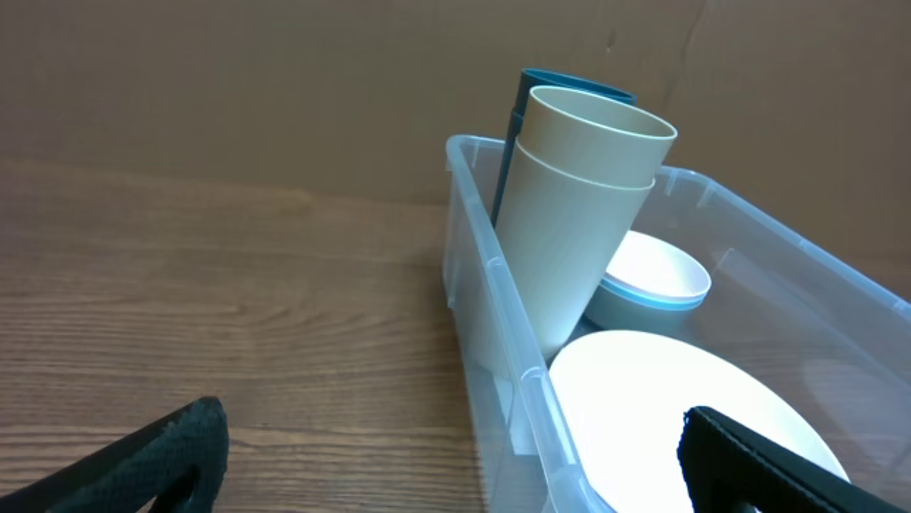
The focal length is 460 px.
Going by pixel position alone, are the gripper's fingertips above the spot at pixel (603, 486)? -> Yes.
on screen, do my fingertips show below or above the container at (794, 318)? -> Below.
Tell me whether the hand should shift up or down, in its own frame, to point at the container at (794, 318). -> Down.
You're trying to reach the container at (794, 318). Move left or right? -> Right.
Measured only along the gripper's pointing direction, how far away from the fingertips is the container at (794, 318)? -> 9.1 inches.
